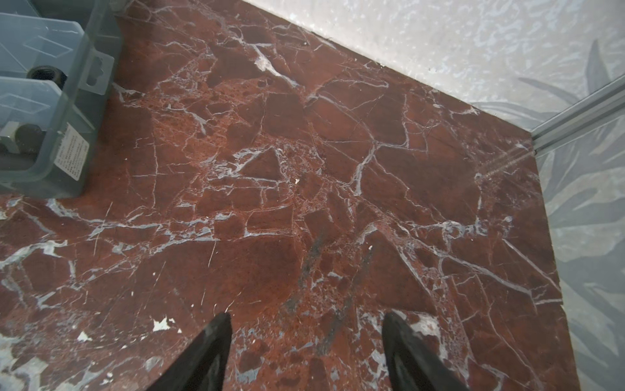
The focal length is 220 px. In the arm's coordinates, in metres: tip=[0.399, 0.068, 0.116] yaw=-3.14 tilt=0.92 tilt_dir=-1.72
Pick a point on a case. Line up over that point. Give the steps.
Case: at (61, 145)
Where the gripper would land: (277, 315)
Offset right in the picture ≈ -0.171 m
Offset up in the picture ≈ 0.109 m
Picture right, in the arm's axes = (cos(yaw), sin(yaw)) = (cos(-3.14), sin(-3.14)) = (-1.000, -0.002)
Picture up, in the arm's axes = (-sin(yaw), cos(yaw)) = (0.002, -1.000)
Move = offset right × picture right + offset up × picture up = -0.171 × (-1.000, -0.002) + 0.109 × (0.002, -1.000) = (0.171, -0.109) m
Target = tip + move = (0.399, 0.068) + (0.171, -0.109) = (0.570, -0.041) m
Distance to move = √(0.171² + (-0.109)²) = 0.203 m
Lined up before the move (within 0.02 m)? 0.203 ≥ 0.02, so no
